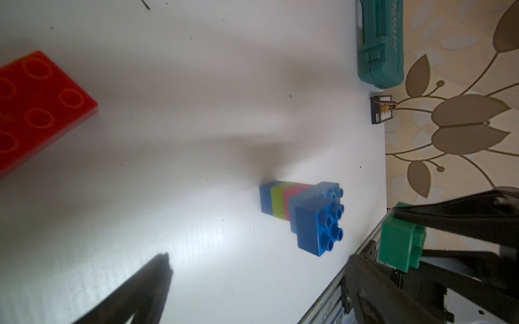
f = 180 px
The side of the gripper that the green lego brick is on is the right.
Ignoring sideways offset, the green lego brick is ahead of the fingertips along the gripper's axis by 1.5 inches.
